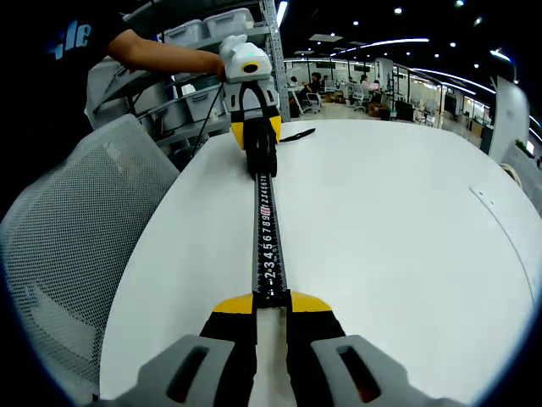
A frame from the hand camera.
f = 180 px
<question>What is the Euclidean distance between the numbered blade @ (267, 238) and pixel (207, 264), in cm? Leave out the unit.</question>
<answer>6.4</answer>
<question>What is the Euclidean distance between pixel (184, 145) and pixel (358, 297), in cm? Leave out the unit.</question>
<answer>206.5</answer>
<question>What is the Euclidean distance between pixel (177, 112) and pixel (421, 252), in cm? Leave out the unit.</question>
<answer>149.3</answer>
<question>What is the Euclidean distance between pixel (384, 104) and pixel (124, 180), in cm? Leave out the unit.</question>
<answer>518.7</answer>
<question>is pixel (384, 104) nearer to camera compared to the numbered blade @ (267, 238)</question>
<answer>No</answer>
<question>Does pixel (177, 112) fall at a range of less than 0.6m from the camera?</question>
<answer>No</answer>
